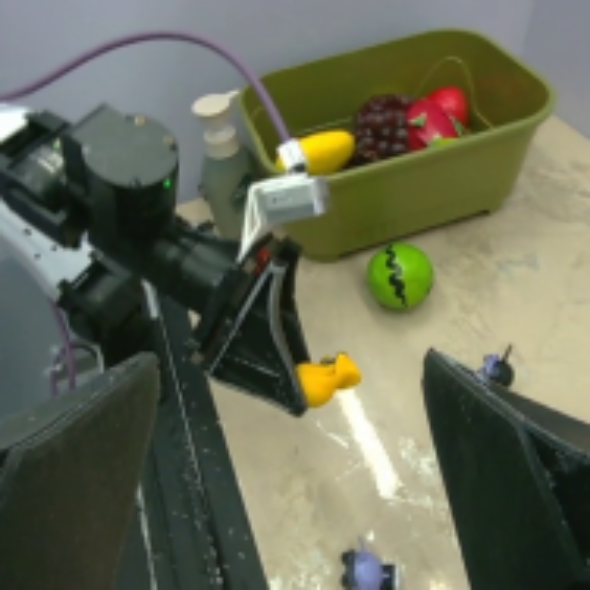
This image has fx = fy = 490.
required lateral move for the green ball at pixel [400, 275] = right
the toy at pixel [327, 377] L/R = right
